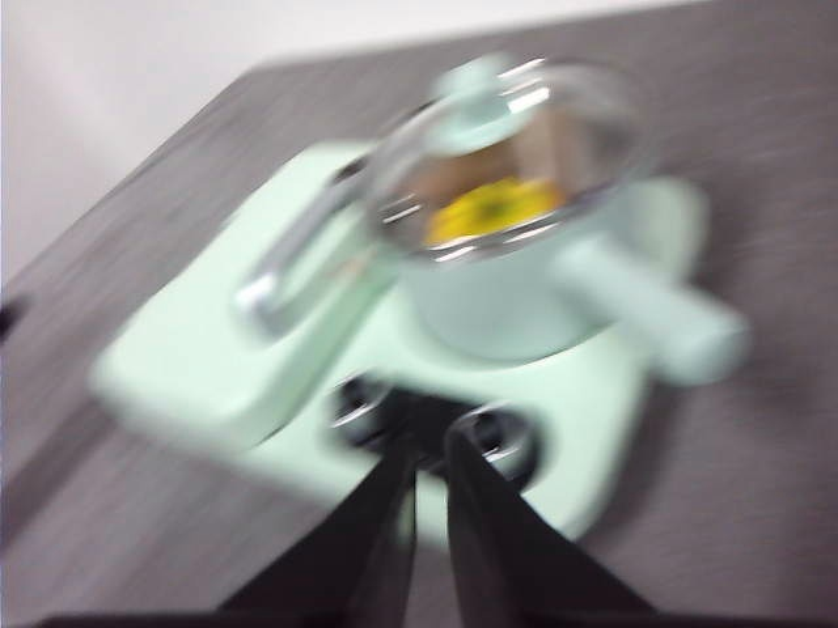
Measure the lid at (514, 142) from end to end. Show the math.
Physical size ≈ 15.5 cm
Edge pixels: (371, 215), (632, 84)
Size in pixels = √((632 - 371)² + (215 - 84)²) = 292 px
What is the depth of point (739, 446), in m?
0.313
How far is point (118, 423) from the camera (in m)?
0.502
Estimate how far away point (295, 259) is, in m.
0.360
